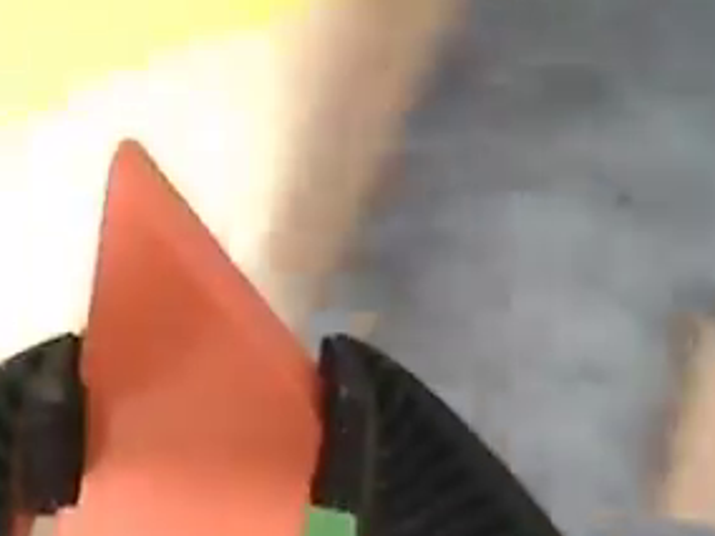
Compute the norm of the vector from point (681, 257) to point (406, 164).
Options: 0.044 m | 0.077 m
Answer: 0.044 m
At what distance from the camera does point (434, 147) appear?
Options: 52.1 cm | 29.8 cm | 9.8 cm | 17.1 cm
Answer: 17.1 cm
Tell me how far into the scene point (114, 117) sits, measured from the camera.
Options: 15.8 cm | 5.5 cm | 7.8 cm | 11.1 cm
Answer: 15.8 cm
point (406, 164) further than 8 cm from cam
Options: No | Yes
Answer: Yes
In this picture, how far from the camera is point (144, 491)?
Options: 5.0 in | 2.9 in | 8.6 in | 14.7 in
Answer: 5.0 in
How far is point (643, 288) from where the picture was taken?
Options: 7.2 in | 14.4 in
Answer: 7.2 in
